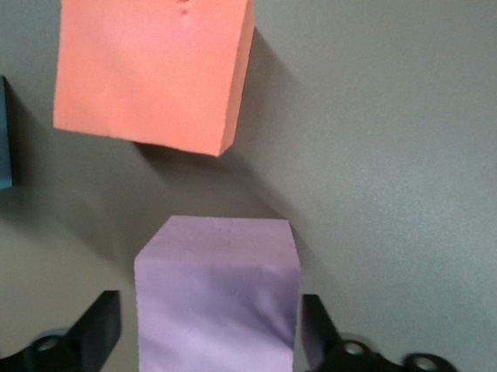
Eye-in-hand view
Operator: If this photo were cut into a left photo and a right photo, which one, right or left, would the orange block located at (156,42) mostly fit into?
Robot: left
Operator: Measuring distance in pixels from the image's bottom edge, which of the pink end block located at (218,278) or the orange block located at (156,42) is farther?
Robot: the orange block
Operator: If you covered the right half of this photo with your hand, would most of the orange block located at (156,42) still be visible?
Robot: yes
